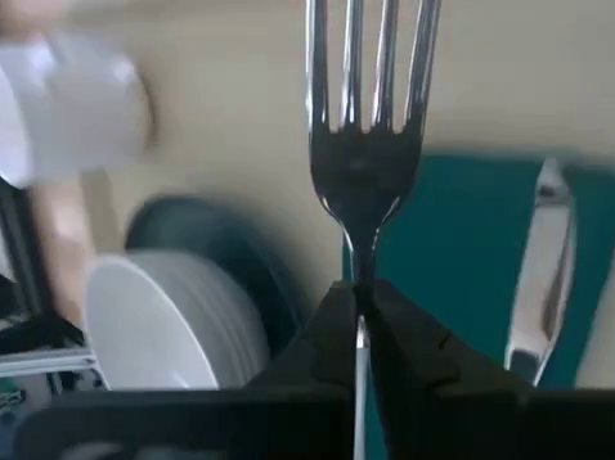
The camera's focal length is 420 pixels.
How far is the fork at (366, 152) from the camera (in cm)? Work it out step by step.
Actual span ~ 2.5 cm
Endpoints: (310, 152), (420, 152)
Span in the image = 420 - 310 = 110 px
Depth = focal length * actual span / span in the image = 420 * 2.5 / 110 = 9.5 cm
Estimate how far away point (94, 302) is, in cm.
28.2
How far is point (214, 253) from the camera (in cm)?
29.5
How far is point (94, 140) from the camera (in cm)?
27.2
